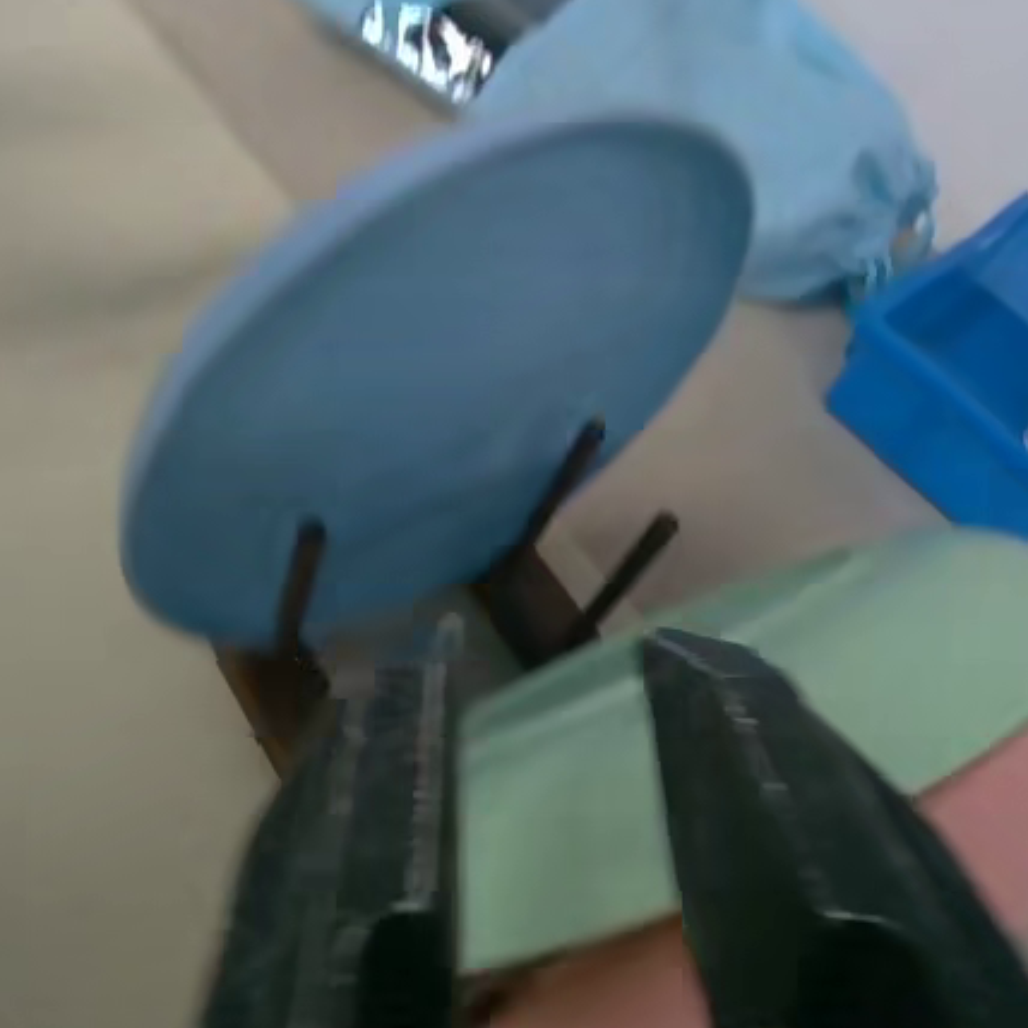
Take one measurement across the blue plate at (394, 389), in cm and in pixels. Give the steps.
True span ≈ 17.1 cm
Endpoints: (146, 606), (695, 128)
Apparent span = √((695 − 146)² + (606 − 128)²) = 728 px
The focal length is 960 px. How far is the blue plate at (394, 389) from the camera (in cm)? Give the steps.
Depth = focal length × true span / apparent span = 960 × 17.1 / 728 = 22.5 cm
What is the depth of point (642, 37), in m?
0.516
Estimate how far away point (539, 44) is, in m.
0.498
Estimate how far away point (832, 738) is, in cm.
7.5
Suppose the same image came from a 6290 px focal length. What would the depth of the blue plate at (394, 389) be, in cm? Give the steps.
Depth = focal length × true span / apparent span = 6290 × 17.1 / 728 = 147.7 cm
